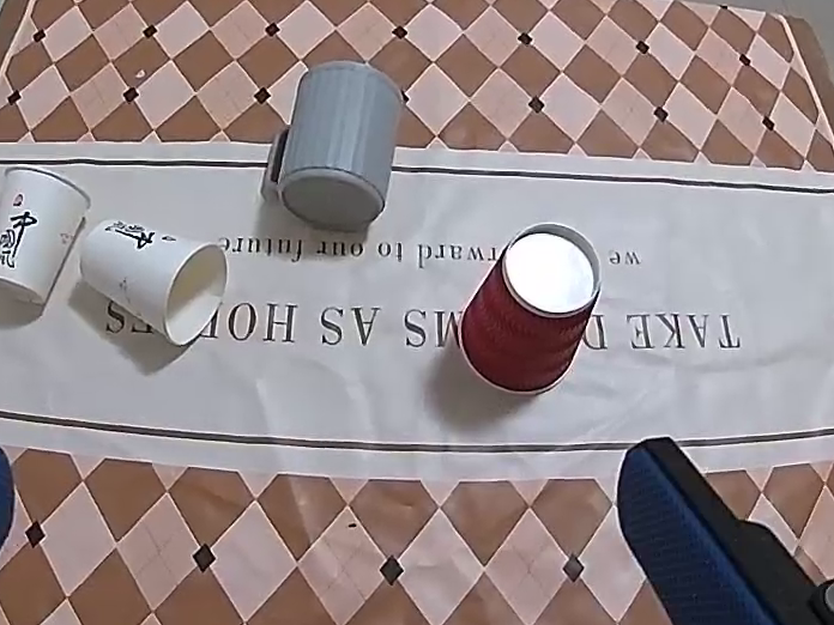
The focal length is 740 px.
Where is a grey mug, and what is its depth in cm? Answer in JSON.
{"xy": [340, 159], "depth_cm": 48.8}
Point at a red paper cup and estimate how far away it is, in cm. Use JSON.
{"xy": [529, 311], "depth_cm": 39.7}
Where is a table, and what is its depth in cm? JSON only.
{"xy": [367, 613], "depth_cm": 40.2}
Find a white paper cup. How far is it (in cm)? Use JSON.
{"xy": [32, 250], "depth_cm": 49.4}
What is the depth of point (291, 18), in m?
0.67
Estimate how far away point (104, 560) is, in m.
0.42
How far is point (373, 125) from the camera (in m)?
0.51
